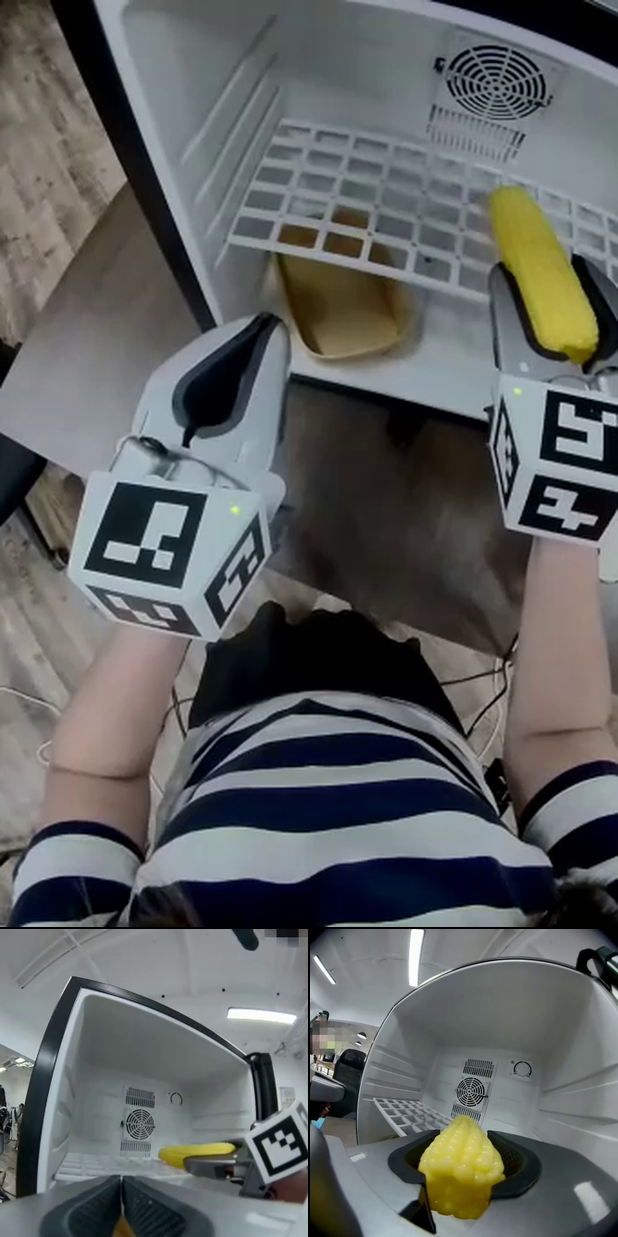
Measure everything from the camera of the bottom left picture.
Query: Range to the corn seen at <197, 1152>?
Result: The estimated depth of the corn seen at <197, 1152> from the camera is 22.7 centimeters.
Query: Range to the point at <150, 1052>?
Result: The estimated depth of the point at <150, 1052> from the camera is 29.0 centimeters.
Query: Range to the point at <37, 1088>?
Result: The estimated depth of the point at <37, 1088> from the camera is 10.4 centimeters.
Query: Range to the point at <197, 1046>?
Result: The estimated depth of the point at <197, 1046> from the camera is 27.4 centimeters.
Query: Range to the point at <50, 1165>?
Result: The estimated depth of the point at <50, 1165> from the camera is 9.8 centimeters.
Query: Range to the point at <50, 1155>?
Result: The estimated depth of the point at <50, 1155> from the camera is 9.9 centimeters.
